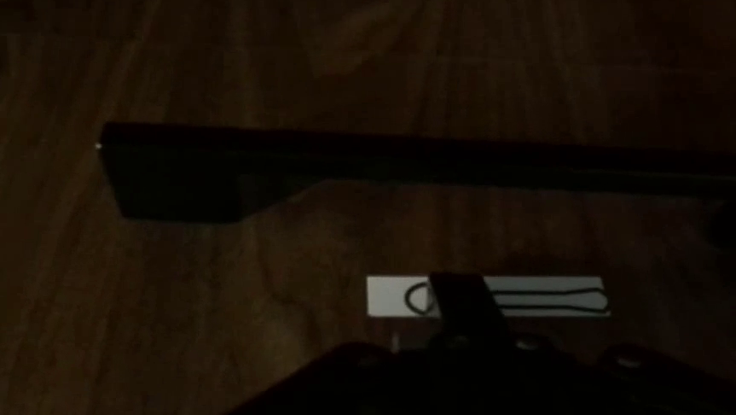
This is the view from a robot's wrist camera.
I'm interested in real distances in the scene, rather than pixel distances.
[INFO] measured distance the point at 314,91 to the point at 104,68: 9.1 centimeters
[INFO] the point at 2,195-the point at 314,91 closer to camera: the point at 2,195
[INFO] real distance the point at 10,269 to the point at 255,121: 10.3 centimeters
